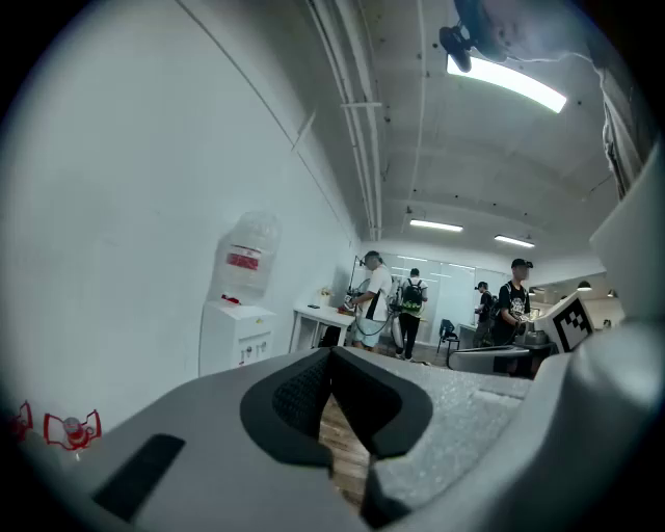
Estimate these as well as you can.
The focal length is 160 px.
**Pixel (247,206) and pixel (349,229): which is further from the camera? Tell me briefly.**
Probably pixel (349,229).

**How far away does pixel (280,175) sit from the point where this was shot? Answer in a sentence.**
I'd say 1.114 metres.

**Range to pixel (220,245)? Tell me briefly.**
0.774 metres or so.

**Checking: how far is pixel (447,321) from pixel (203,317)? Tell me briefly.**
Roughly 4.688 metres in a straight line.

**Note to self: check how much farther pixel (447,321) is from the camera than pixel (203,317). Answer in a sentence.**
Pixel (447,321) is 2.683 metres farther back.

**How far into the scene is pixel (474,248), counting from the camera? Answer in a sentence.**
It's 3.765 metres away.

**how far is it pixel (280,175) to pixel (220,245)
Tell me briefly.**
Estimated: 0.735 metres.

